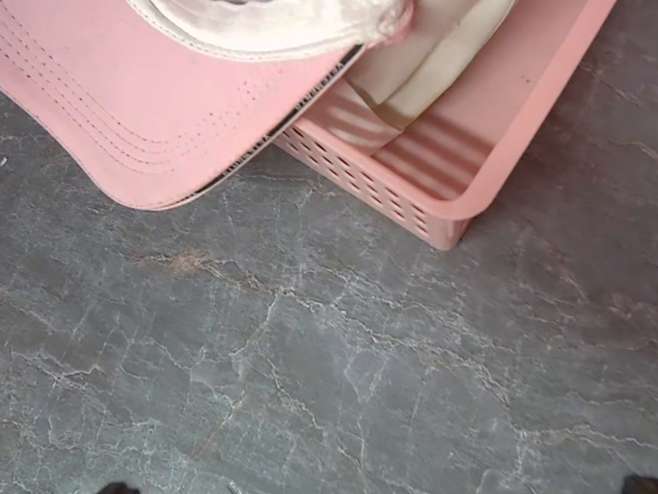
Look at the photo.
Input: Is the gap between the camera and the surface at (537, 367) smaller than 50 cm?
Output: yes
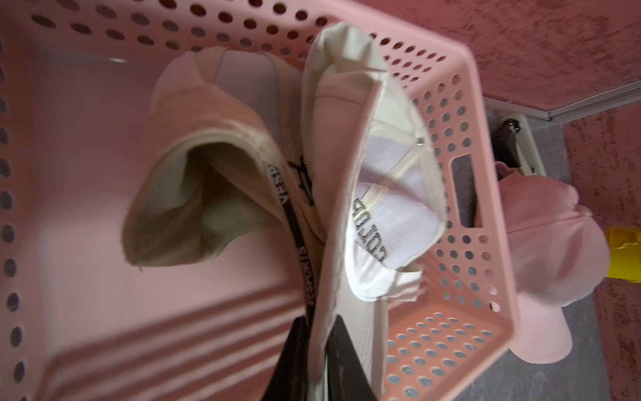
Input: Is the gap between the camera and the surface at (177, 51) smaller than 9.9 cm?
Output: no
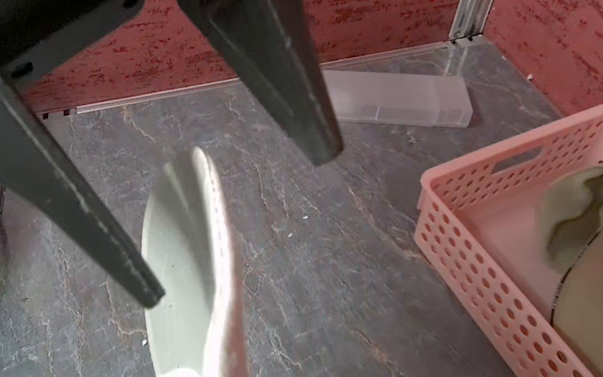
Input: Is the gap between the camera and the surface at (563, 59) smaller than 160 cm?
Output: yes
